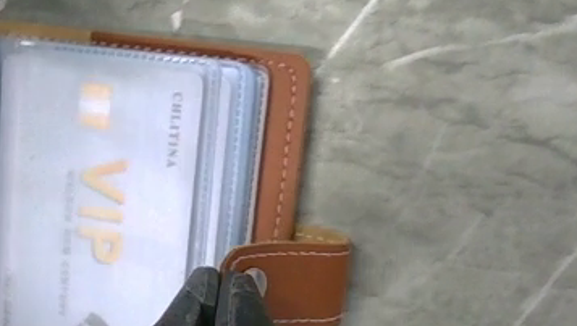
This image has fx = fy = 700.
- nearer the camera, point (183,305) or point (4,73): point (183,305)
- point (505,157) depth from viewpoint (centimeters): 17.0
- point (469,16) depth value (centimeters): 17.0
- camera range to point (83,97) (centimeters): 17.6
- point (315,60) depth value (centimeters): 17.6
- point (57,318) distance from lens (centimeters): 18.1
